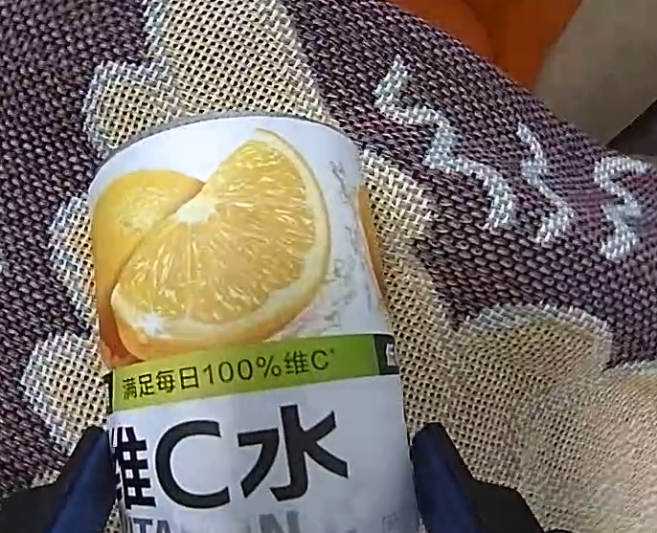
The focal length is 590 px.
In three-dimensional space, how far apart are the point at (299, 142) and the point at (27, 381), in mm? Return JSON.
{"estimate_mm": 96}
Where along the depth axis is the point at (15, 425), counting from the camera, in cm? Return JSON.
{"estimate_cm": 13.6}
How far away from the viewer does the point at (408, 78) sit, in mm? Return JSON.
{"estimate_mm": 165}
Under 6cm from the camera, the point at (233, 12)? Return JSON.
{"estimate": false}
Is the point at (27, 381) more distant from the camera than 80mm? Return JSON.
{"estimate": true}
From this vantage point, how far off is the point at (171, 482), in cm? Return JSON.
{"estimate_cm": 9.4}
